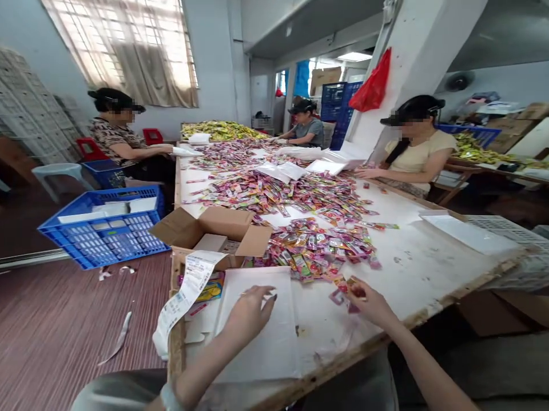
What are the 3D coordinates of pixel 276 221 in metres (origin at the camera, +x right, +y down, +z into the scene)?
(0.009, 0.094, 0.775)

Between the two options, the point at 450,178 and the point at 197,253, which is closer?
the point at 197,253

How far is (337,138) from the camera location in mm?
3972

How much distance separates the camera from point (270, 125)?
5.085 meters

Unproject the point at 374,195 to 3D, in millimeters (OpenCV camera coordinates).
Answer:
(611, -81, 1072)

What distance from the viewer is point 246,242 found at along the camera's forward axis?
49.7 cm

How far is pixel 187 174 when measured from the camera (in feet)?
4.169

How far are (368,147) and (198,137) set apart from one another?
1884 mm

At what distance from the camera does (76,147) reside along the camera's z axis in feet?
11.277

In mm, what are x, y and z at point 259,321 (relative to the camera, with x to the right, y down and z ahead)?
(-26, 275, 320)

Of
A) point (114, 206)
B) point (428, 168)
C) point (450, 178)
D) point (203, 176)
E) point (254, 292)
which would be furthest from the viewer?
point (450, 178)

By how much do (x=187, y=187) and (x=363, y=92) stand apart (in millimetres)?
1368

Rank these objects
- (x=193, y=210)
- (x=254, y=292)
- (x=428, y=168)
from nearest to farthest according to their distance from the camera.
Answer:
1. (x=254, y=292)
2. (x=193, y=210)
3. (x=428, y=168)

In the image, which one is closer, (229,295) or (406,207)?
(229,295)

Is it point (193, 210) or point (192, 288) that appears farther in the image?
point (193, 210)

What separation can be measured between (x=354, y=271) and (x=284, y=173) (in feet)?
2.280

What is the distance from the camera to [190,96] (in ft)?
13.095

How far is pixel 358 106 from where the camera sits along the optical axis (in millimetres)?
1205

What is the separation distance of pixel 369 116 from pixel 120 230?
75.49 inches

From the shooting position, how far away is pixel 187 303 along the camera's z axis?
16.26 inches

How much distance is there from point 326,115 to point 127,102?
4130 millimetres

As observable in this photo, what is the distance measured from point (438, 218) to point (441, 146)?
0.522m

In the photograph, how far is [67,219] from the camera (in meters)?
1.017
